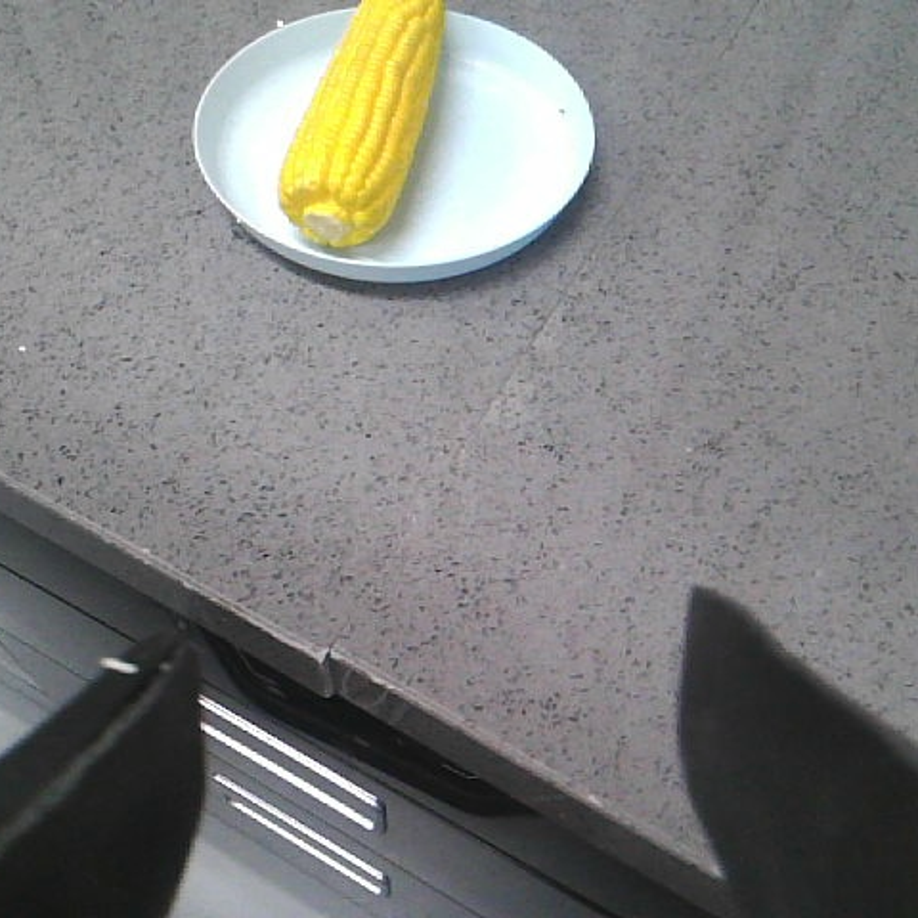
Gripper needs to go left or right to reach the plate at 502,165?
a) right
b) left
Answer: a
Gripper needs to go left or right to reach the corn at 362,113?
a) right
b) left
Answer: b
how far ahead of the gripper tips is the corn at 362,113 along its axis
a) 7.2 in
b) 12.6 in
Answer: b
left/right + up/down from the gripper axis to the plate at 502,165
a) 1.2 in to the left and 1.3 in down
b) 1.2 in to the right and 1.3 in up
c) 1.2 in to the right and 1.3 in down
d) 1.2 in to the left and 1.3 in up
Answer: b
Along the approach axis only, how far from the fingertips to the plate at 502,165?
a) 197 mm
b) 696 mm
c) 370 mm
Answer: c
